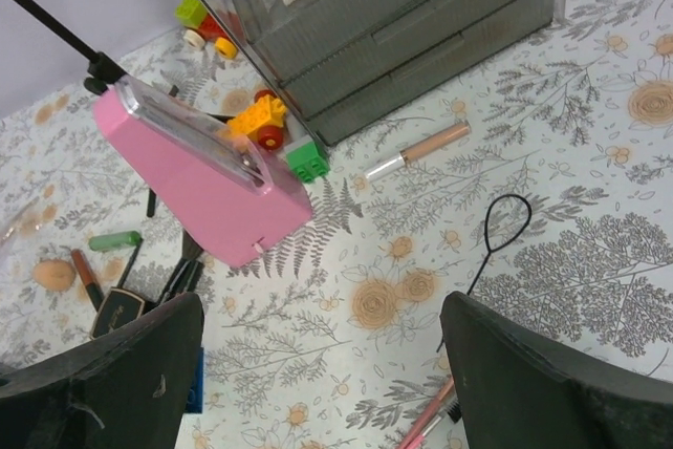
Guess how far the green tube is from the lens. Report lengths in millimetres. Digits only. 532
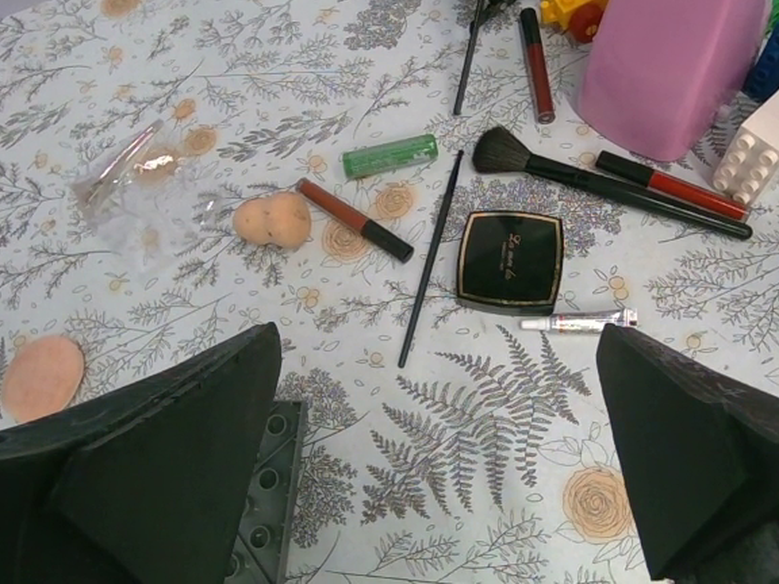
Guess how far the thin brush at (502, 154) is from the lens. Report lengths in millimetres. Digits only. 408
